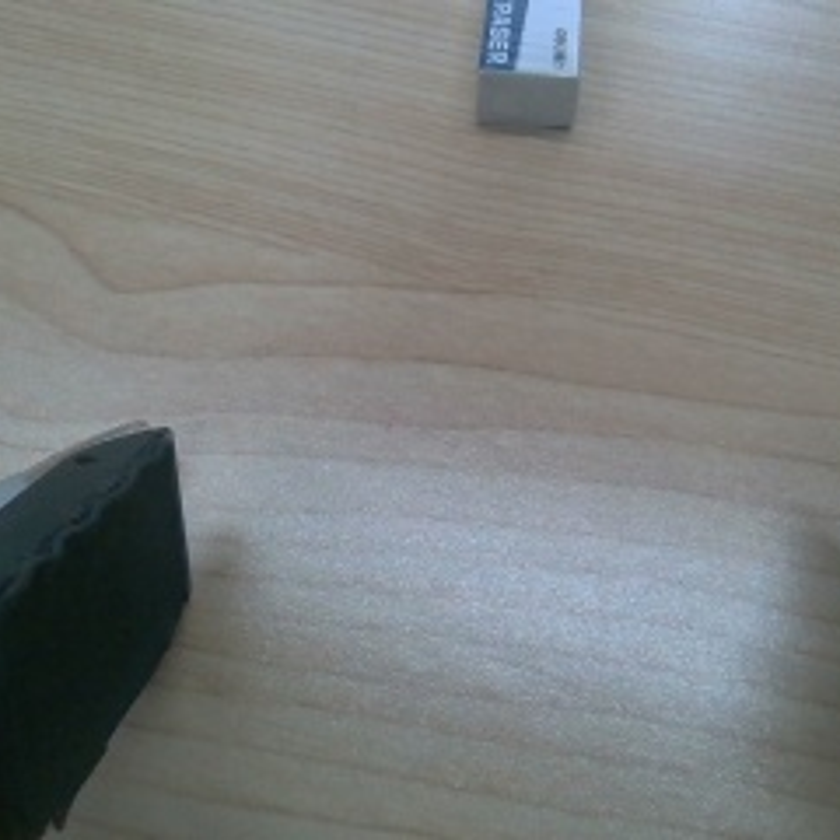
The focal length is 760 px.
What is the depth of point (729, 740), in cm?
9.1
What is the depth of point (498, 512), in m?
0.10
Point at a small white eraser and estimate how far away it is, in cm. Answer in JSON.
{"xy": [537, 68], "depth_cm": 12.9}
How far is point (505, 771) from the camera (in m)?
0.09
